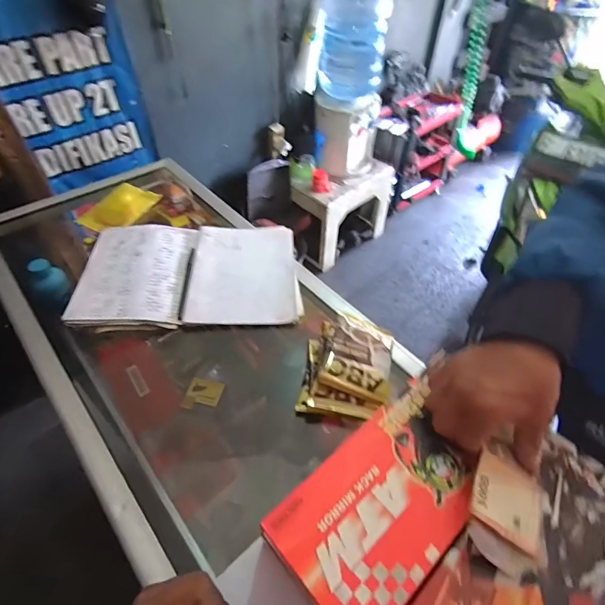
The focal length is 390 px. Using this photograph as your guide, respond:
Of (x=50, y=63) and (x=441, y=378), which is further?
(x=50, y=63)

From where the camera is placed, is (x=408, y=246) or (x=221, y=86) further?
(x=408, y=246)

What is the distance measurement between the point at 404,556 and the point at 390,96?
90.16 inches

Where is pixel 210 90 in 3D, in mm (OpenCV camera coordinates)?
(-339, -780, 1436)

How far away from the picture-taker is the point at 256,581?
1.161ft

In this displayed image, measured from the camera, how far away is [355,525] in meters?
0.319

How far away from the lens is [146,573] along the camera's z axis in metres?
0.351

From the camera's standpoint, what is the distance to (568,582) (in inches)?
11.79

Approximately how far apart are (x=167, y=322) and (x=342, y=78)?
150.8 centimetres

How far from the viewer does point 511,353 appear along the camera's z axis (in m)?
0.329

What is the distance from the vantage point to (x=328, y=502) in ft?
1.085

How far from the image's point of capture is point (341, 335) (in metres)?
0.488

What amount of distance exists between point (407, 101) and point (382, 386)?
2.158 metres

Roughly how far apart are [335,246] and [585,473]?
1.689 meters

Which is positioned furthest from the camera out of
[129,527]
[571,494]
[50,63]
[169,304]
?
[50,63]

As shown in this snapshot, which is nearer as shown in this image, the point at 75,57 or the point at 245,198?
the point at 75,57

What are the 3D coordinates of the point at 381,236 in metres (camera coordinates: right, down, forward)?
(0.443, -0.368, 2.176)

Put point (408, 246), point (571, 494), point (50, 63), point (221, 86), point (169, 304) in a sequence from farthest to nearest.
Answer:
point (408, 246), point (221, 86), point (50, 63), point (169, 304), point (571, 494)

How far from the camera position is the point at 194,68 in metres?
1.353

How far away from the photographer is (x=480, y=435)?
330mm

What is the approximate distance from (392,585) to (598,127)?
4.472 feet

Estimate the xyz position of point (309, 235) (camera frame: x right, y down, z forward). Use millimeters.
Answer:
(35, -339, 1967)

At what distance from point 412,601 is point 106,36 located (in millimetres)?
1460
